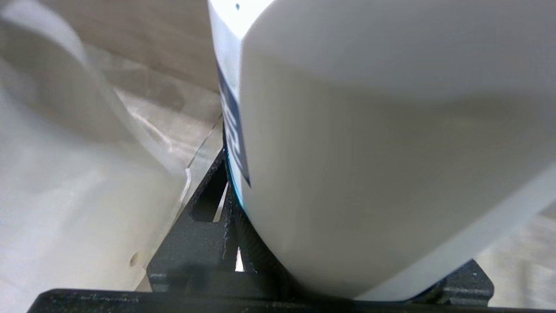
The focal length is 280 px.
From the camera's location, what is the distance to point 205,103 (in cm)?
47.6

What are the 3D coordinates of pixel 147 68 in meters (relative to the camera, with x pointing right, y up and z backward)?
(-0.238, 0.158, -0.501)

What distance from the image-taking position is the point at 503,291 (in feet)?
1.060

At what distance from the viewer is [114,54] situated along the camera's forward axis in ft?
1.678

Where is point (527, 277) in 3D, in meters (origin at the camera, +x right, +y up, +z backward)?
(0.303, -0.148, -0.336)

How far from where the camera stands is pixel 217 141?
448 mm

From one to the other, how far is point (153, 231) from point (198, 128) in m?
0.180

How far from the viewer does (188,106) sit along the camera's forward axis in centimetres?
46.8

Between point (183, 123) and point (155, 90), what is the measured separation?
8.7 cm

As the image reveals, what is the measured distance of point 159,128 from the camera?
44.1 centimetres

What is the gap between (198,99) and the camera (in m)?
0.478

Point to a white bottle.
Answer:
[369,152]

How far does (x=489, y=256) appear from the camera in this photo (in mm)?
340

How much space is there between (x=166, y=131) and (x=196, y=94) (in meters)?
0.087
